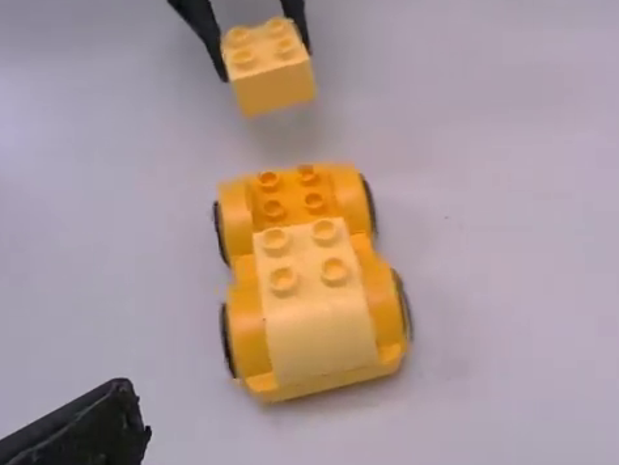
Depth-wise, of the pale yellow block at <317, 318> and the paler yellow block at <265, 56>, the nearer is the pale yellow block.
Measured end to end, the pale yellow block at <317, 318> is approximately 49 mm.
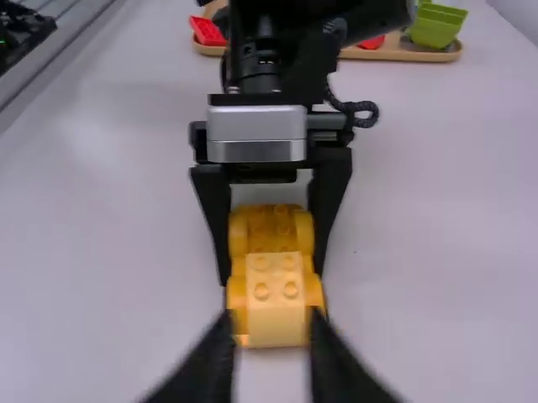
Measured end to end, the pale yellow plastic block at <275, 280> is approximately 52 mm.
